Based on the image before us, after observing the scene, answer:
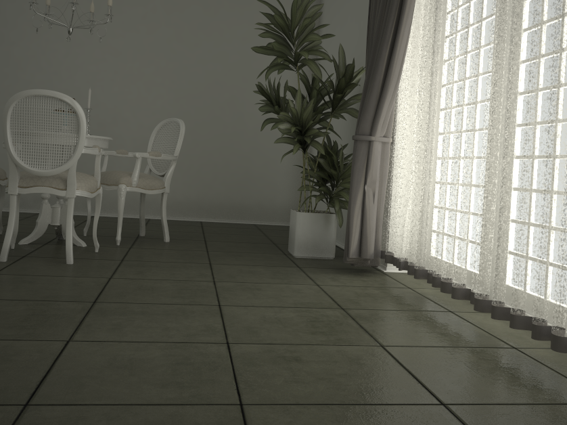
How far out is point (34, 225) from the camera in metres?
5.64

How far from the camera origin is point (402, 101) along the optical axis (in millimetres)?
3938

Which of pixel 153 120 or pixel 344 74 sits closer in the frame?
pixel 344 74

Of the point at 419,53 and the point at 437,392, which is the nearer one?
the point at 437,392

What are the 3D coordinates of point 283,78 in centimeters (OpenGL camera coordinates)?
(0, 160, -706)

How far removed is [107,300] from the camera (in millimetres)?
2901

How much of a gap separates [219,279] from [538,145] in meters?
1.97

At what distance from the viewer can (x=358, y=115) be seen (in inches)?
158

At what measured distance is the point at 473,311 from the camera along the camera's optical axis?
125 inches

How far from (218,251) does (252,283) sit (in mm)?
1230

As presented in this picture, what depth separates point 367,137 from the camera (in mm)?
3988

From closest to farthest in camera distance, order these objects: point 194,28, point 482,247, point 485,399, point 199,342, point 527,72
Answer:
point 485,399
point 199,342
point 527,72
point 482,247
point 194,28

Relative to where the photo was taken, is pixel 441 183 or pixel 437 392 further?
pixel 441 183

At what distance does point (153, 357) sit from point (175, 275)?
1539 mm

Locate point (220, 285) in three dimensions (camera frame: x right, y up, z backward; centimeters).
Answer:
(-36, -41, -342)

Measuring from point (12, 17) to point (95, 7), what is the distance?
0.90 m

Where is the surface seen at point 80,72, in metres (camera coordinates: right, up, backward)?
(-2.30, 1.59, -6.70)

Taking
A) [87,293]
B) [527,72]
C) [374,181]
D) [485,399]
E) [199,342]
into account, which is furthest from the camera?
[374,181]

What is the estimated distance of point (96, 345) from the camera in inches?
87.5

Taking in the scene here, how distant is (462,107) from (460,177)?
0.36 meters

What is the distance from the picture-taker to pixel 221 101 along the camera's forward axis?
6.97 meters

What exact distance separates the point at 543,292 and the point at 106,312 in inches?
71.4

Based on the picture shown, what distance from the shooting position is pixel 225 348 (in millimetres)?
2279
